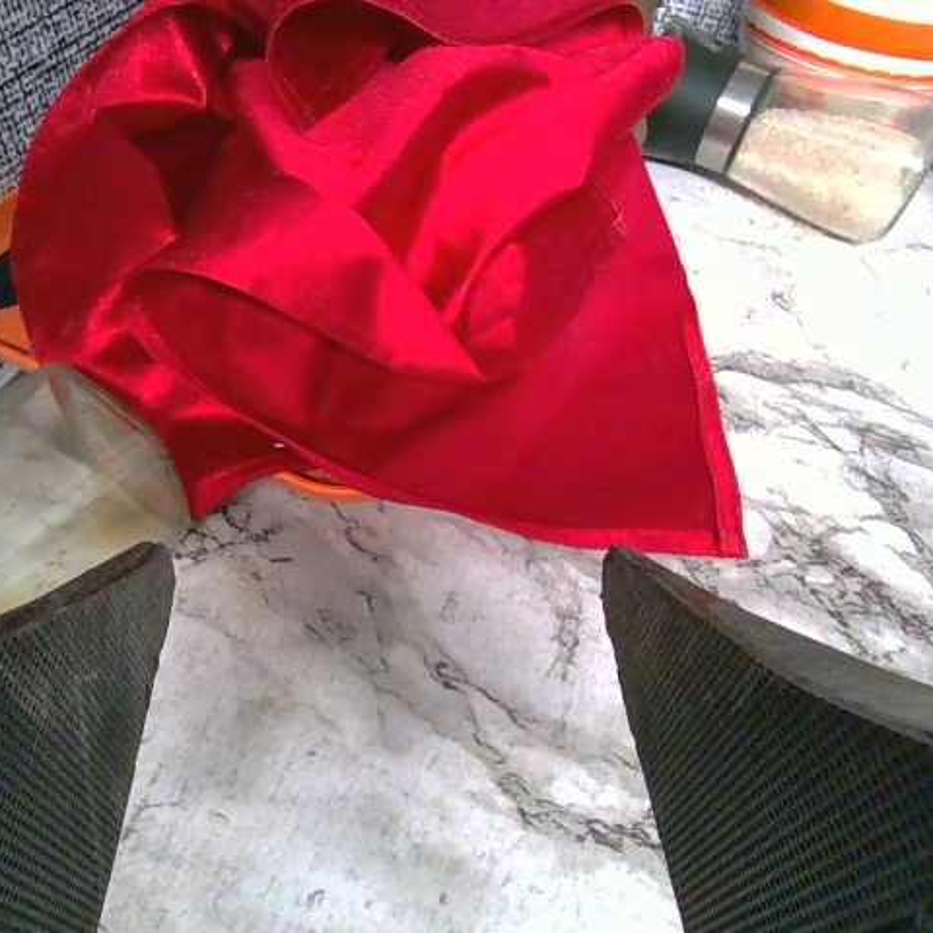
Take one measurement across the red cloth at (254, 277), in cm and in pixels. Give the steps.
Actual span ≈ 25.7 cm
Opposite edges: (16, 277), (683, 277)
Span in pixels = 683 − 16 = 667 px
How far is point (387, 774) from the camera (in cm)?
20.8
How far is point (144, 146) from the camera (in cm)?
28.9
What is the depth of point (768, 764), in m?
0.081
